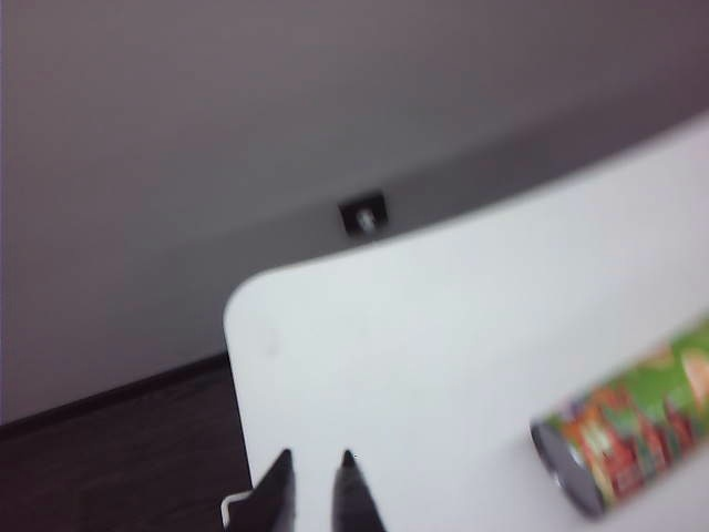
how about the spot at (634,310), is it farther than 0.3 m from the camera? Yes
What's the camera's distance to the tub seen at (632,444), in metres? 0.307 m
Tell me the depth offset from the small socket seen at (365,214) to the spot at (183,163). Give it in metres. -0.230 m
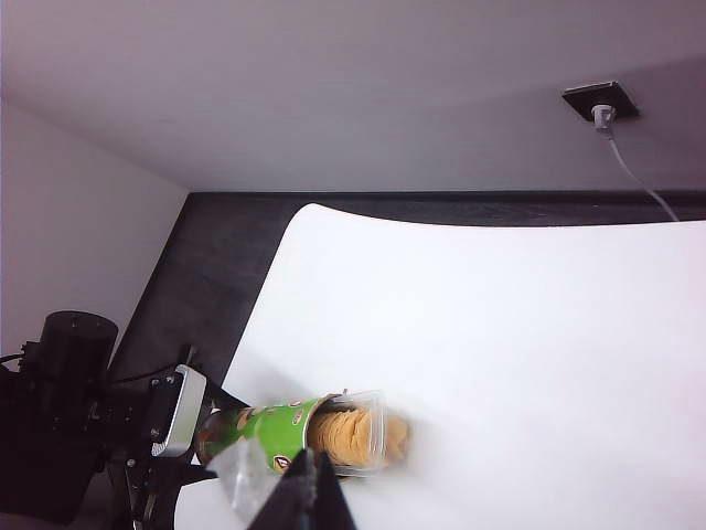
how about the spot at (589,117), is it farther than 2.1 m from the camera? No
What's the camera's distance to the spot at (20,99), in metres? 2.123 m
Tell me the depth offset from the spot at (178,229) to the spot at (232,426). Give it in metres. -2.616 m
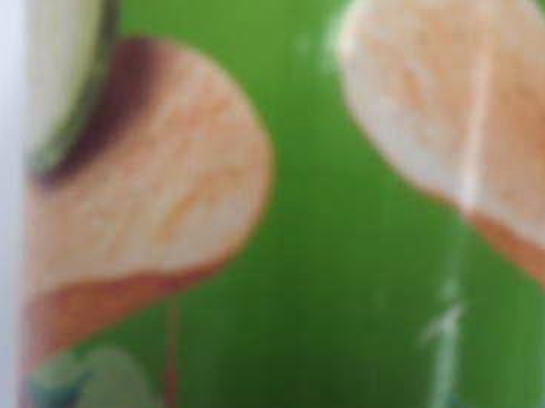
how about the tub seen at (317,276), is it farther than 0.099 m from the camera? No
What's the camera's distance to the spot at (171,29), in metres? 0.066 m
